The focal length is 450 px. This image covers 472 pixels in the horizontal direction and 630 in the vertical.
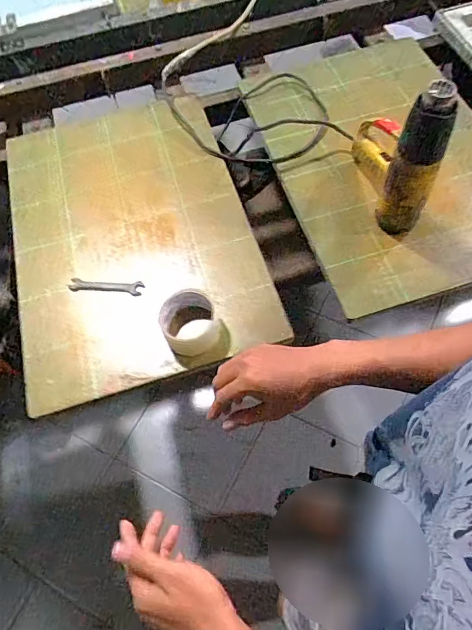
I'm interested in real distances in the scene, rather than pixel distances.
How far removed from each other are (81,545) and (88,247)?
1227 mm

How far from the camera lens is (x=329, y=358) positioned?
0.493 meters

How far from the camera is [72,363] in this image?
674 mm

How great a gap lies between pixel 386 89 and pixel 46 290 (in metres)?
0.764

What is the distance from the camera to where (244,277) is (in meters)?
0.724

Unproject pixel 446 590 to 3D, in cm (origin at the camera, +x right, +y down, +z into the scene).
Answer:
(12.9, 16.9, 26.7)

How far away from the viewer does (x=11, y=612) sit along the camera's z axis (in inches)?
55.87

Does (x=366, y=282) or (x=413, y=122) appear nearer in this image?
(x=413, y=122)

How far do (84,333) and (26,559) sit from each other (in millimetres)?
1203

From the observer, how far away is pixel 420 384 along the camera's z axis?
1.559 ft

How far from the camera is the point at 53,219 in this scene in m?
0.799

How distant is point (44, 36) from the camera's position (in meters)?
1.005

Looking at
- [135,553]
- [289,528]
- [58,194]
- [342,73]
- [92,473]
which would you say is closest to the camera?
[135,553]

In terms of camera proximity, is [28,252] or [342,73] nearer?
[28,252]

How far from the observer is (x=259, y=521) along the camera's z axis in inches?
56.67

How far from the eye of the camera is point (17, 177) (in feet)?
2.801

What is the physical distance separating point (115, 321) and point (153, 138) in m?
0.394

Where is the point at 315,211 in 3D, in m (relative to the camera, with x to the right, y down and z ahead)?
(0.140, -0.181, 0.782)

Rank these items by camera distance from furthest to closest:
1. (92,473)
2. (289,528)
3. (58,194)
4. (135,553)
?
(92,473)
(289,528)
(58,194)
(135,553)

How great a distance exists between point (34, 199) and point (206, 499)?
42.53 inches

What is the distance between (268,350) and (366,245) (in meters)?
0.325

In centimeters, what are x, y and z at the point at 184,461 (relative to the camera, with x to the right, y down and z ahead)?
(-17.4, 49.9, 151.8)
